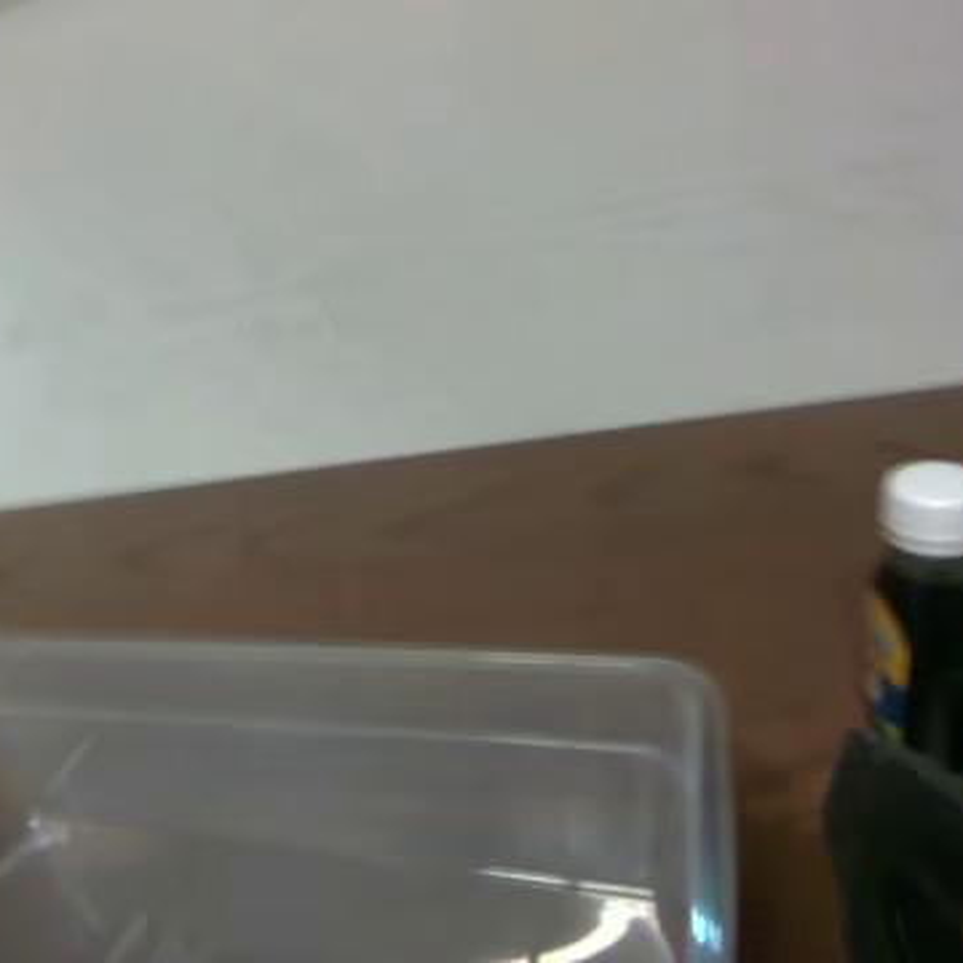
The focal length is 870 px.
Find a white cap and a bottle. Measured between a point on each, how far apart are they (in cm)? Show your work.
White cap: at (934, 493), depth ≈ 27.8 cm
Bottle: at (929, 605), depth ≈ 28.7 cm
Offset in the image plane ≈ 3.8 cm
Depth offset = 28.7 - 27.8 = 0.9 cm
Total distance = √(offset in the image plane² + depth offset²) = √(3.8² + 0.9²) = 3.9 cm
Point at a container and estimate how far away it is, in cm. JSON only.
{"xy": [263, 803], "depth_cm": 33.3}
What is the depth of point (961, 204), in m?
0.51
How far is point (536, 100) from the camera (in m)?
0.51
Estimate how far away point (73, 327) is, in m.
0.64
